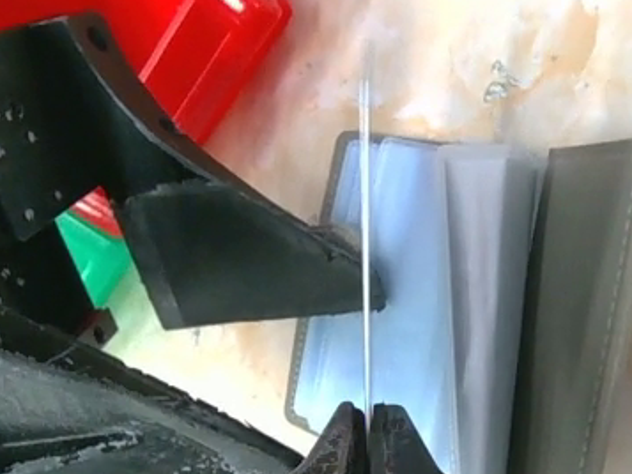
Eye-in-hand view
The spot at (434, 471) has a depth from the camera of 4in.
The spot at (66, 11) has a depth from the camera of 16in.
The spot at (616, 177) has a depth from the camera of 6in.
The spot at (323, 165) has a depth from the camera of 11in.
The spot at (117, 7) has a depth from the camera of 16in.
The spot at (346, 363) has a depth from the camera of 9in.
